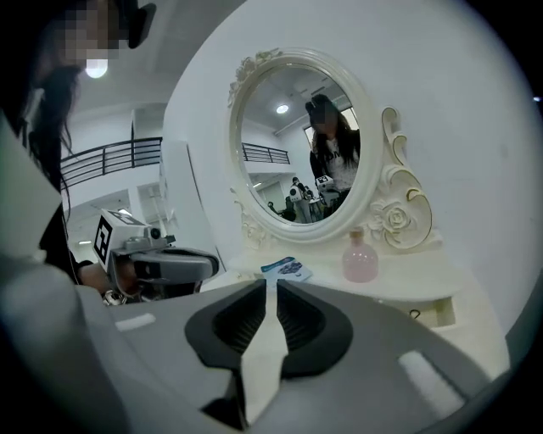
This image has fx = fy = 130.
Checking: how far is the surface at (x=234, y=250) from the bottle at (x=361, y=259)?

The distance separating the surface at (x=234, y=250) and the bottle at (x=361, y=259) is roughly 773 millimetres.

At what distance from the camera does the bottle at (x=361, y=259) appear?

In camera coordinates, the bottle at (x=361, y=259) has a depth of 214 millimetres.

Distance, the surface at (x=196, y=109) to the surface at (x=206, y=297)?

The surface at (x=196, y=109) and the surface at (x=206, y=297) are 1211 millimetres apart.

